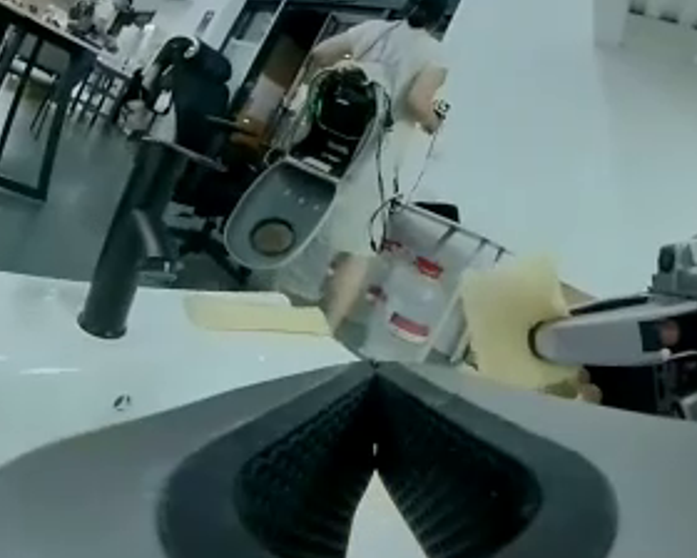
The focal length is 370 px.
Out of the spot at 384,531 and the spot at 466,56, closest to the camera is the spot at 384,531.
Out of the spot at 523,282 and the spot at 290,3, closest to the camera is the spot at 523,282.
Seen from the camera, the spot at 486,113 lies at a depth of 2.36 m.
